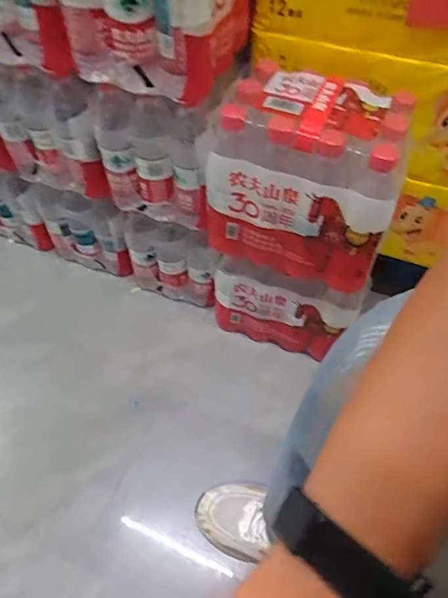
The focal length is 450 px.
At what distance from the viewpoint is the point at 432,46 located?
1.874 ft

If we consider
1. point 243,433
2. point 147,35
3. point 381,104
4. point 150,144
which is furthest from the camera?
point 243,433

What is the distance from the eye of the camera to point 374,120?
560 mm

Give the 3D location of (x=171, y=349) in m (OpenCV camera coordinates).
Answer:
(-0.103, 0.099, 0.878)

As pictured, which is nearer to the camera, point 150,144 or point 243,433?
point 150,144

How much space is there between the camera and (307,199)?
572 millimetres

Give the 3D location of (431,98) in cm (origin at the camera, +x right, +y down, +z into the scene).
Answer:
(28.9, -28.0, 62.8)

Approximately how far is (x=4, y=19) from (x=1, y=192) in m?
0.414

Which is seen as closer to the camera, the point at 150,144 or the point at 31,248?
the point at 150,144

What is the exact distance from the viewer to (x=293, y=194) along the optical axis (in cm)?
57.6

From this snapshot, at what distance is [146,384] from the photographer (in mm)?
829

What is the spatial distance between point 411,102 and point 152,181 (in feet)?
1.244

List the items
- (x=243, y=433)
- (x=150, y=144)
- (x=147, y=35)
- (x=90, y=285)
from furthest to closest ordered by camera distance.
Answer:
1. (x=90, y=285)
2. (x=243, y=433)
3. (x=150, y=144)
4. (x=147, y=35)

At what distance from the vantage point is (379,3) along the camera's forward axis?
61.3 centimetres

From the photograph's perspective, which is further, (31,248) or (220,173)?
(31,248)

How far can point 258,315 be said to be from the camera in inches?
32.53

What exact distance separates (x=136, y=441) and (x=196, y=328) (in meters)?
0.248

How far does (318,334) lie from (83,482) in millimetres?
474

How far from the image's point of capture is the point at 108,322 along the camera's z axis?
0.887 m

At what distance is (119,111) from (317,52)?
302mm

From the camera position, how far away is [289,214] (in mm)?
603

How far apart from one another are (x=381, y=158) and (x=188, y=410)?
527mm

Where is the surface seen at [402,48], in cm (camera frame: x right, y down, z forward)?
(23.8, -33.4, 60.2)
